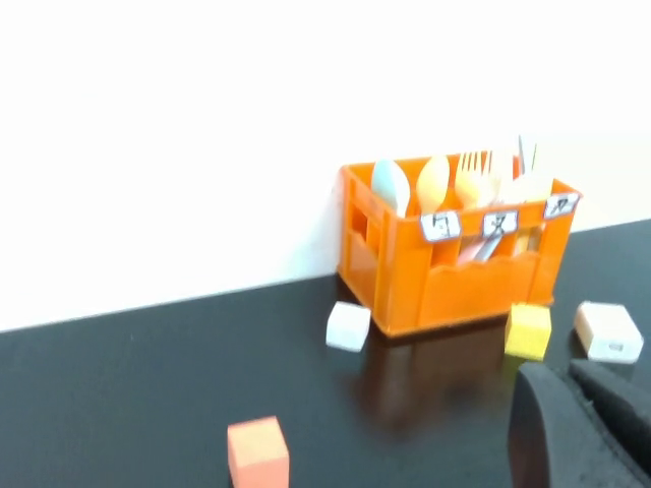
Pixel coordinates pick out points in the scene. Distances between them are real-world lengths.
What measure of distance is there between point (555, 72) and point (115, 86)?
0.48 metres

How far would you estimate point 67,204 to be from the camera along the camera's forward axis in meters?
0.57

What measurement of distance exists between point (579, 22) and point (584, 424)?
0.70 m

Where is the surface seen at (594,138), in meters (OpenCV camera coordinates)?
(0.337, -0.141, 0.767)

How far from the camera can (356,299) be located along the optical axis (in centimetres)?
66.6

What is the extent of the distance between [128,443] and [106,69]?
0.31 metres

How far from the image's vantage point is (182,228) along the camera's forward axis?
625mm

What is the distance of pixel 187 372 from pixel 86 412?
88mm

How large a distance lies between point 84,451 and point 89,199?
23.1 cm

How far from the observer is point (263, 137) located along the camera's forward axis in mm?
611

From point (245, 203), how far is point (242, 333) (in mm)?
135

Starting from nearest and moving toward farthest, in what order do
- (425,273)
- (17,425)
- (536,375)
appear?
1. (536,375)
2. (17,425)
3. (425,273)

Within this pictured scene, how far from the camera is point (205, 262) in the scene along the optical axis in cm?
65.4

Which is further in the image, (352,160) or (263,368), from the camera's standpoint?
(352,160)

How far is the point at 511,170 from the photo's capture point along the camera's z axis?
642 mm

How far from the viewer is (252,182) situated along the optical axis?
629 mm

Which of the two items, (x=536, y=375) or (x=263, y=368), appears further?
(x=263, y=368)

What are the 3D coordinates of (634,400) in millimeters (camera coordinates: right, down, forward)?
(47, 23, 94)

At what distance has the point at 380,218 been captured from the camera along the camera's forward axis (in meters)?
0.57

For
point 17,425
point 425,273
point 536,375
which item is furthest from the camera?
point 425,273

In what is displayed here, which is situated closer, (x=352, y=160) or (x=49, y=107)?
(x=49, y=107)

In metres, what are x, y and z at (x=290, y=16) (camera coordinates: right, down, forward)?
(-0.029, -0.216, 0.565)

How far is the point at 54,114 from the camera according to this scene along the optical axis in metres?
0.53
